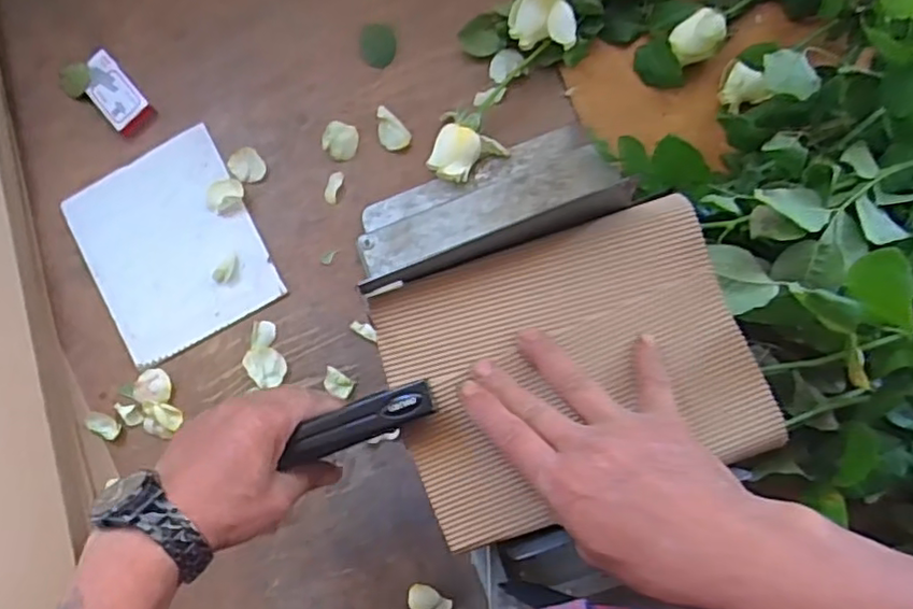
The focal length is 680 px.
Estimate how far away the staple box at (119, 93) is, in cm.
62.1
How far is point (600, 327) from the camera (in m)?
0.41
